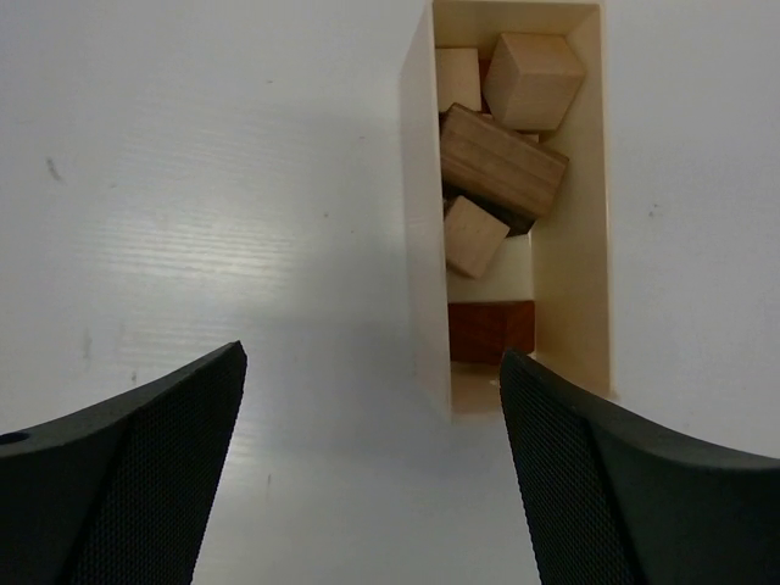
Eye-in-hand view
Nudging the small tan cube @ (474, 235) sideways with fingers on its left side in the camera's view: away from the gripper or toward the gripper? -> Away from the gripper
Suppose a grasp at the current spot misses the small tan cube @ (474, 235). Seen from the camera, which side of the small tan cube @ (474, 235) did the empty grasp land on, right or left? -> Left
